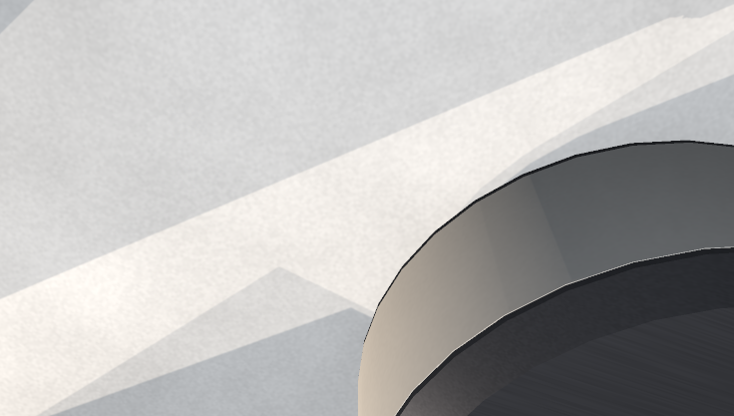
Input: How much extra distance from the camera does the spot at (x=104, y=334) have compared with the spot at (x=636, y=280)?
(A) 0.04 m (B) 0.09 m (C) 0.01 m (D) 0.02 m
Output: A
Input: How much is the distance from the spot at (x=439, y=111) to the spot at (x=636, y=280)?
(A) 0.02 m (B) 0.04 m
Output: B
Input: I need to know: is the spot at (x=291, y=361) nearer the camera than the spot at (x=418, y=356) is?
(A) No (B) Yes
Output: A
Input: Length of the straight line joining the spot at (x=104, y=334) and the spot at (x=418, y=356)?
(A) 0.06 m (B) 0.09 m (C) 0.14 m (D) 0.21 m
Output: A
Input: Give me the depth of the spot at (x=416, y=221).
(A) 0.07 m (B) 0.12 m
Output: B
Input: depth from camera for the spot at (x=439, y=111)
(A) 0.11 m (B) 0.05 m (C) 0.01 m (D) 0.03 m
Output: A
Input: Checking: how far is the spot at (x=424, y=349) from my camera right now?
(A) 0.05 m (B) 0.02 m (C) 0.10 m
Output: C
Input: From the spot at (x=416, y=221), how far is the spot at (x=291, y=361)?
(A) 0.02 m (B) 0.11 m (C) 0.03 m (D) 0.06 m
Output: C
